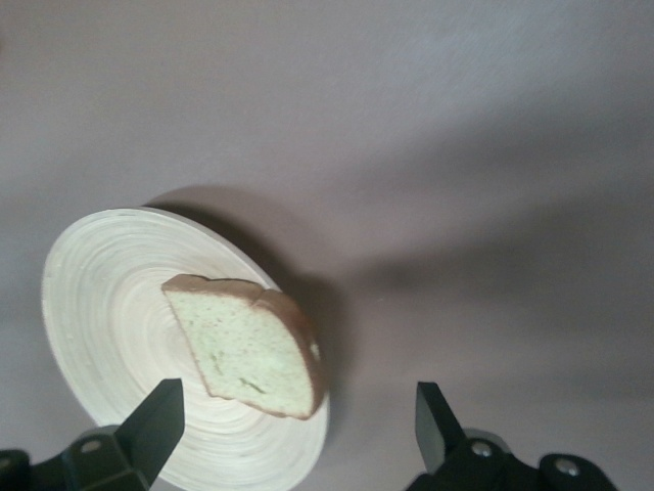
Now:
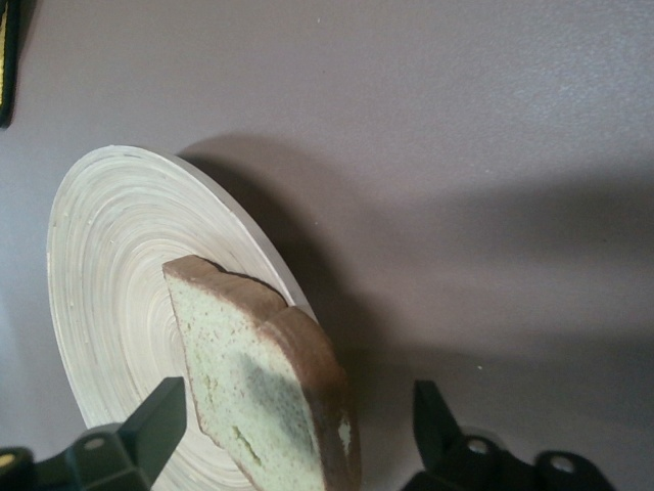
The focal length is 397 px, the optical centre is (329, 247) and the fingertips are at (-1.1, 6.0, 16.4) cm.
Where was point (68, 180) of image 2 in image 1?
[63, 239]
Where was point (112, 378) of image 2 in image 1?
[117, 386]
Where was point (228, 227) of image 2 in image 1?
[211, 249]
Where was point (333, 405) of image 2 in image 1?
[305, 334]
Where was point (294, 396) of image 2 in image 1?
[283, 336]
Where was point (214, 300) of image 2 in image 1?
[215, 298]
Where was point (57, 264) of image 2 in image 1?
[53, 307]
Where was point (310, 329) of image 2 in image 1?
[283, 298]
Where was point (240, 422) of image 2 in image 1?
[246, 372]
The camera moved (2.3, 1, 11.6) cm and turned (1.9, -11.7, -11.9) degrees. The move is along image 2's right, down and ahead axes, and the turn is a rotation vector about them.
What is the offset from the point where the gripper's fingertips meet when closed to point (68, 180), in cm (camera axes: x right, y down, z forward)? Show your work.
Match in image 1: (63, 239)
Lens distortion: small
Corrected for the turn = (63, 239) rotated by (-1.9, 11.7, 11.9) degrees = (173, 211)
Disparity in x = 173 − 68 = 105 px
Pixels from centre = 173 − 329 = -156 px
Depth = (focal length × move right − pixels from centre × move ahead) ÷ disparity = (397 × 2.3 − (-156) × 11.6) ÷ 105 = (913.1 − (-1809.6)) ÷ 105 = 2722.7 ÷ 105 = 25.9 cm
Right of the camera ≈ -17.2 cm
Down from the camera ≈ -4.4 cm
From the fingertips = (right, down, depth) − fingertips = (-17.2, -4.4, 25.9) − (-1.1, 6.0, 16.4) = (-16.1, -10.4, 9.5) cm
If I closed now, would that point be between the fingertips? no
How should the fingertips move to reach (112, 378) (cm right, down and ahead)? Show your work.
Match in image 1: (117, 386)
Lens distortion: small
Corrected for the turn = (117, 386) rotated by (-1.9, 11.7, 11.9) degrees = (187, 353)
Disparity in x = 187 − 112 = 75 px
Pixels from centre = 187 − 329 = -142 px
Depth = (focal length × move right − pixels from centre × move ahead) ÷ disparity = (397 × 2.3 − (-142) × 11.6) ÷ 75 = (913.1 − (-1647.2)) ÷ 75 = 2560.3 ÷ 75 = 34.1 cm
Right of the camera ≈ -18.8 cm
Down from the camera ≈ 11.5 cm
From the fingertips = (right, down, depth) − fingertips = (-18.8, 11.5, 34.1) − (-1.1, 6.0, 16.4) = (-17.7, 5.5, 17.7) cm
If I closed now, would that point be between the fingertips? no
